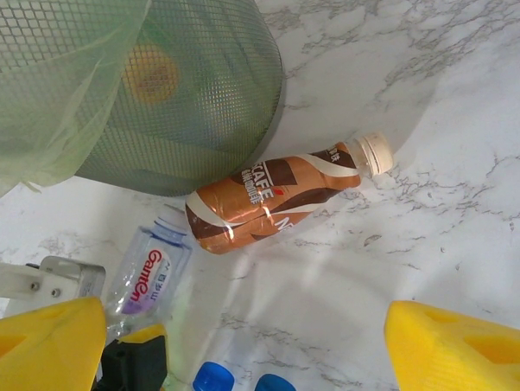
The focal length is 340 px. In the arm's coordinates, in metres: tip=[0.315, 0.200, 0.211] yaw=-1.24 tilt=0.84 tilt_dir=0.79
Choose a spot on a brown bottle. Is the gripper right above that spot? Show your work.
Brown bottle: at (265, 202)
Where the gripper would land: (359, 301)
Error right in the image ≈ -0.053 m
Error up in the image ≈ 0.071 m
Image right, in the arm's axes = (cos(yaw), sin(yaw)) = (cos(-1.24), sin(-1.24)) = (0.325, -0.946)
Image up, in the arm's axes = (-sin(yaw), cos(yaw)) = (0.946, 0.325)
Move = error right × image right + error up × image up = -0.053 × (0.325, -0.946) + 0.071 × (0.946, 0.325) = (0.050, 0.073) m
Goal = tip + move = (0.315, 0.200) + (0.050, 0.073) = (0.365, 0.273) m
Length of the move = √(0.050² + 0.073²) = 0.088 m
Lined up (within 0.02 m)? 0.088 ≥ 0.02, so no
